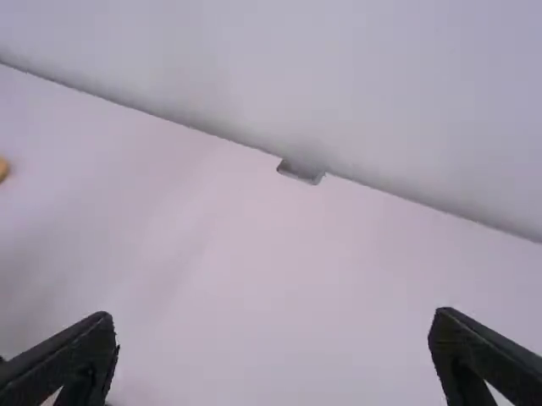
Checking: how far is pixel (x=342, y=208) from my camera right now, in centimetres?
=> 42.9 cm.
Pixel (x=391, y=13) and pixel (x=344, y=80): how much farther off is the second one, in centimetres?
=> 7.0 cm.
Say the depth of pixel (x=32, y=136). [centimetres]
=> 52.0 cm.
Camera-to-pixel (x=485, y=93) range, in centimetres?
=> 33.3 cm.
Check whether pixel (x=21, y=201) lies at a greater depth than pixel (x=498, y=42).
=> Yes.
